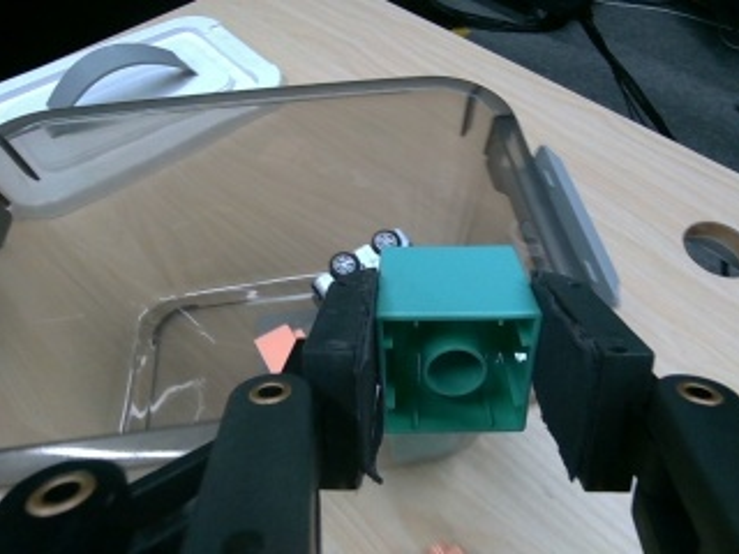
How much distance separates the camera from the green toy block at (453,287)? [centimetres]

~10 cm.

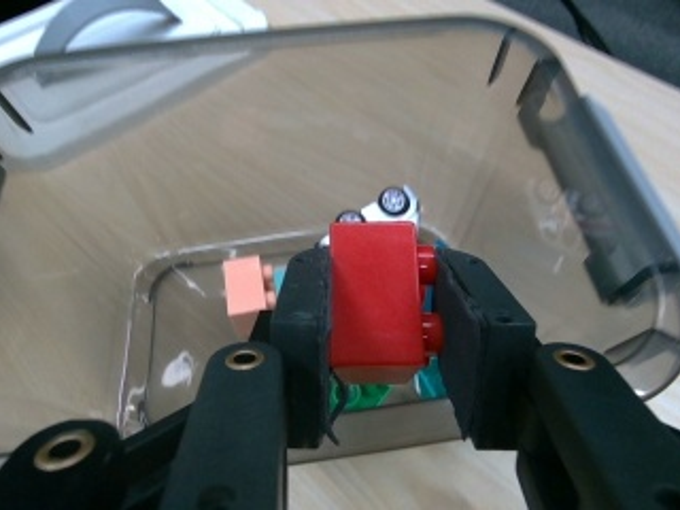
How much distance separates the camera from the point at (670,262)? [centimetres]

~13 cm.

